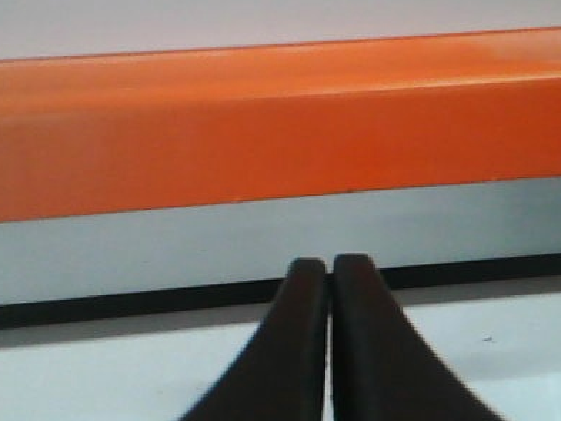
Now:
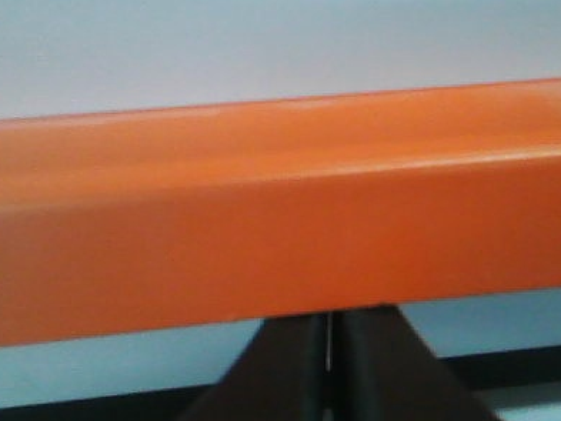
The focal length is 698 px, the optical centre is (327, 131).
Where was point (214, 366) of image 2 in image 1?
[216, 267]
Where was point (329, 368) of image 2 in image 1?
on the gripper
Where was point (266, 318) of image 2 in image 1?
on the gripper
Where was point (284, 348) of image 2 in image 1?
on the gripper
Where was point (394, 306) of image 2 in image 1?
on the gripper
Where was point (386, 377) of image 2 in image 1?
on the gripper
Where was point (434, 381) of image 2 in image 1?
on the gripper
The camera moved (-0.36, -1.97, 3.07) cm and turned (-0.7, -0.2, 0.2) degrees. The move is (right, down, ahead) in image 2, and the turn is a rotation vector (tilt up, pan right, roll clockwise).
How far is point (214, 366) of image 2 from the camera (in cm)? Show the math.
Match in image 1: (216, 267)
Lens distortion: small
With the camera's turn undone = (216, 267) rotated by (0.7, 0.2, -0.2) degrees = (219, 258)
Parallax in y = 258 - 366 = -108 px
Pixels from centre = 258 - 131 = 127 px
Depth = (focal length * move down - pixels from centre * move ahead) / parallax = (698 * (-1.97) - 127 * 3.07) / (-108) = (-1375.06 - 389.89) / (-108) = -1764.95 / (-108) = 16.3 cm
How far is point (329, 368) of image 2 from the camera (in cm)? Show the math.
Match in image 1: it moves with the camera, so can't triangulate
Estimated depth: about 9.8 cm
